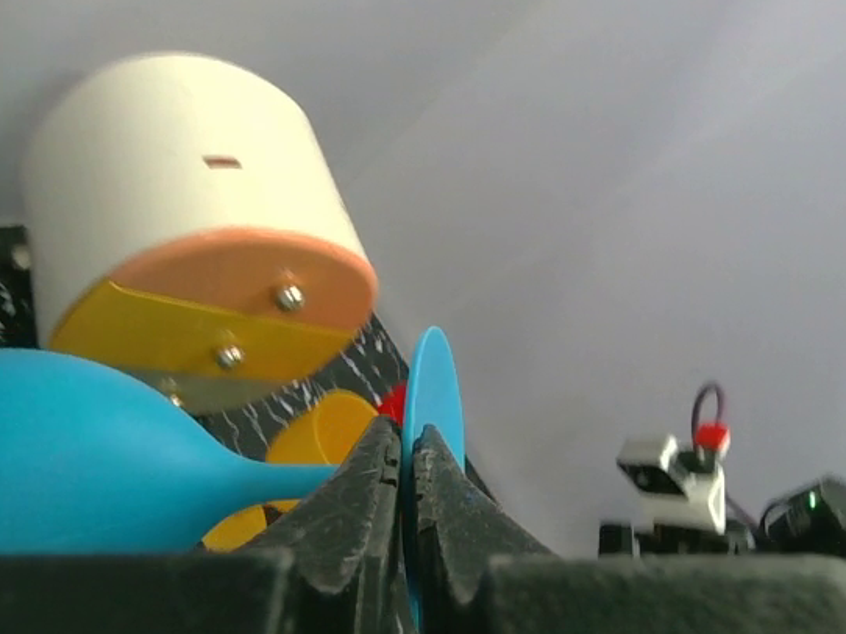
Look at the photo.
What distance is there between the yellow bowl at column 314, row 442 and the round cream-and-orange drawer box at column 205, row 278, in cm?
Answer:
approximately 14.0 cm
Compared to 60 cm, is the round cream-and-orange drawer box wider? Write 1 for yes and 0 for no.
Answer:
0
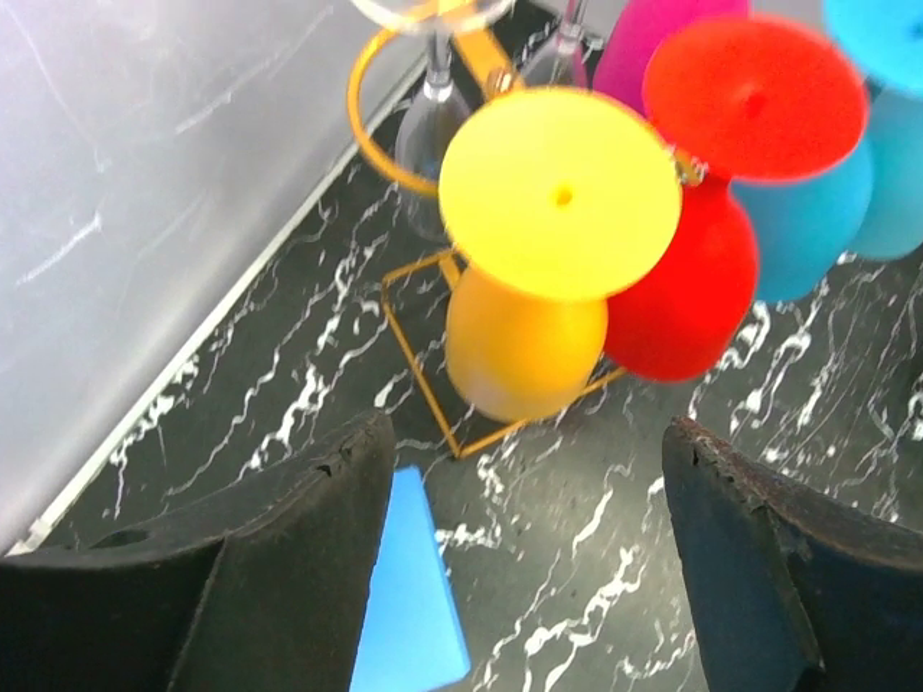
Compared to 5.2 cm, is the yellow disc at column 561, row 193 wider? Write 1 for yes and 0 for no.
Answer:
1
